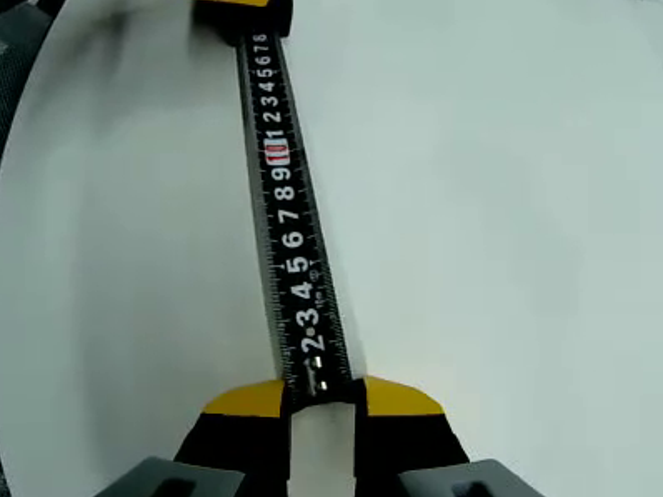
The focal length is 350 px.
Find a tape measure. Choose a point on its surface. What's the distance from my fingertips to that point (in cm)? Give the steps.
Where the fingertips would meet: at (333, 365), depth ≈ 12.5 cm
Tape measure: at (295, 271), depth ≈ 12.0 cm
Ahead = object depth - fingertip depth = 12.0 - 12.5 = -0.5 cm
Right of the fingertips ≈ -1.3 cm
Down from the fingertips ≈ -3.9 cm
Distance = sqrt(ahead^2 + right^2 + down^2) = sqrt((-0.5)^2 + (-1.3)^2 + (-3.9)^2) = 4.1 cm
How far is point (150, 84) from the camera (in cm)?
18.6
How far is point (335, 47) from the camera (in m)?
0.190
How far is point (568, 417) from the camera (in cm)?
11.3
